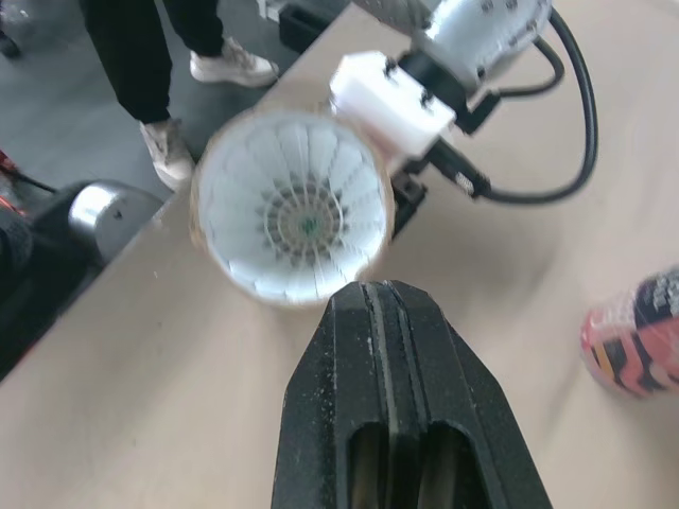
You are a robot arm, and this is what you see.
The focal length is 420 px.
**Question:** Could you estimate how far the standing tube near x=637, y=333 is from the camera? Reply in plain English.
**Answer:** About 8.6 inches from the camera.

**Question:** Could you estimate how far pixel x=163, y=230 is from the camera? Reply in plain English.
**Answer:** About 11.2 inches from the camera.

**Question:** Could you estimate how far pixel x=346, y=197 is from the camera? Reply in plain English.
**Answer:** About 7.1 inches from the camera.

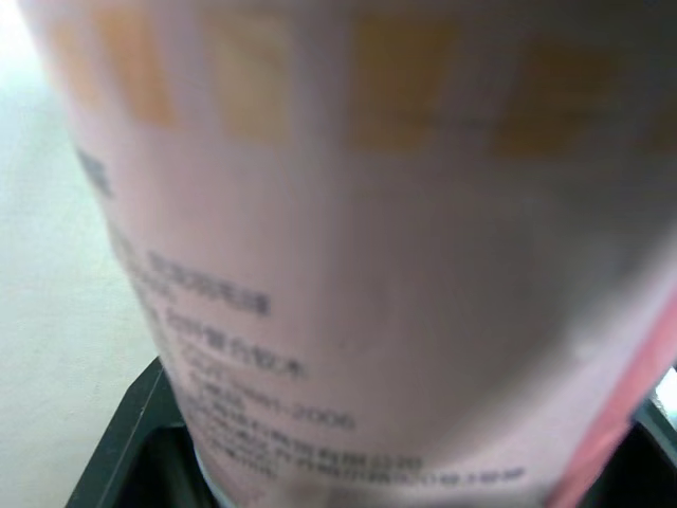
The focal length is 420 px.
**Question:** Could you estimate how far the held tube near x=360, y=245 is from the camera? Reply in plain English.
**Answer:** About 2.2 inches from the camera.

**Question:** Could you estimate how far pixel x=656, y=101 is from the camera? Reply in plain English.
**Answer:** About 1.8 inches from the camera.

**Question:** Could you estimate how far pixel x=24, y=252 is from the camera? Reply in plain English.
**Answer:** About 5.5 inches from the camera.

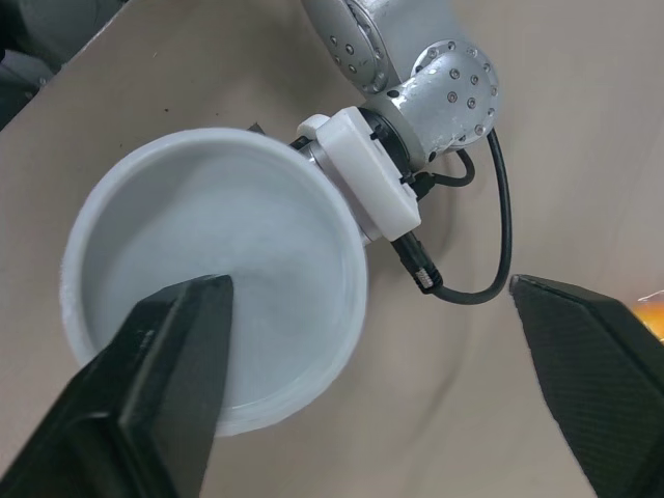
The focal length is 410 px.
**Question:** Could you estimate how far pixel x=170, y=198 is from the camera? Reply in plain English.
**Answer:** About 3.5 inches from the camera.

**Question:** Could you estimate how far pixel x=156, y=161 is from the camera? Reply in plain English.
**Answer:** About 3.3 inches from the camera.

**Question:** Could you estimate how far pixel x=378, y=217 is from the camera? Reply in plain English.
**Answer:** About 6.3 inches from the camera.

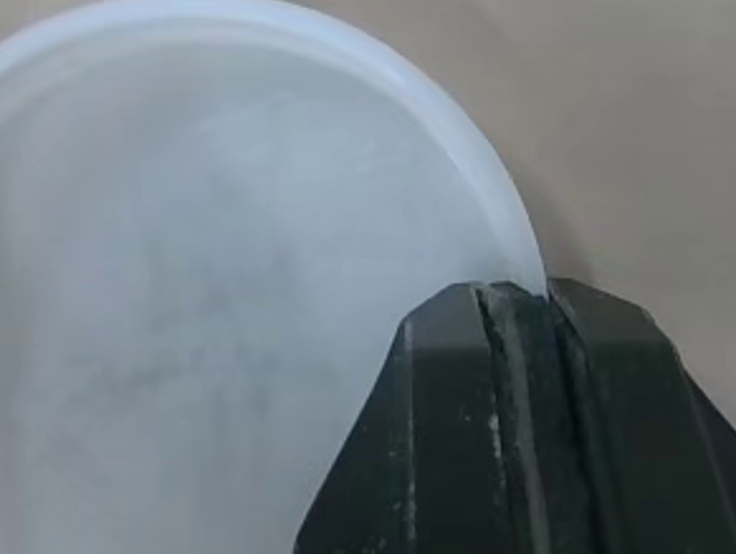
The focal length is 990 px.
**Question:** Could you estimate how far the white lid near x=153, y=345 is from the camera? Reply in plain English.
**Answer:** About 4.2 inches from the camera.

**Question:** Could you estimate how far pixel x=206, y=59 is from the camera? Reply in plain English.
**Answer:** About 3.8 inches from the camera.

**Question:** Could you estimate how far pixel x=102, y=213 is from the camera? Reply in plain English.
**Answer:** About 4.1 inches from the camera.

